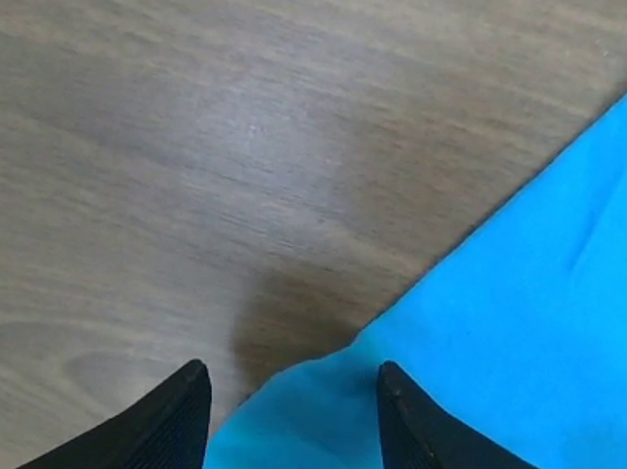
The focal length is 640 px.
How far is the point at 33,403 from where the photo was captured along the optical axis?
17.2cm

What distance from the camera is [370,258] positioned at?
157 millimetres

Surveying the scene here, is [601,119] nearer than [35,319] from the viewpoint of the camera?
Yes

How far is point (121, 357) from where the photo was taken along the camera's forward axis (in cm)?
16.8

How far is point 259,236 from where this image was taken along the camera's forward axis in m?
0.160

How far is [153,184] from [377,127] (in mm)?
57

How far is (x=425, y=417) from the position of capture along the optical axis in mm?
103

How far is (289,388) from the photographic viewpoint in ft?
0.533

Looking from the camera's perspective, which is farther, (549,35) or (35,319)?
(35,319)

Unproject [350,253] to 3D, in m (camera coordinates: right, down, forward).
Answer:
(0.009, 0.005, 0.158)

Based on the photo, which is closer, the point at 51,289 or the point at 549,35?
the point at 549,35

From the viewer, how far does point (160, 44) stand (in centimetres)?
15.7

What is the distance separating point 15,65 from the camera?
16.2 centimetres

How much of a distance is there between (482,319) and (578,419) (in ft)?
0.116

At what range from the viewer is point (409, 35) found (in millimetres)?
151

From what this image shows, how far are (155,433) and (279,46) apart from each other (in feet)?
0.312

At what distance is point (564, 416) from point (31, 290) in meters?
0.142

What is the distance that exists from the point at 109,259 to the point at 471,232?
91 millimetres

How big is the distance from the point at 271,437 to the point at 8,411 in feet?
0.245

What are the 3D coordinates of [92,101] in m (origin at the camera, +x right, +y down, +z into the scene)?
(-0.055, -0.032, 0.161)

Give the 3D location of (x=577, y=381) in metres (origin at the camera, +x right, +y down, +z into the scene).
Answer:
(0.065, 0.036, 0.154)
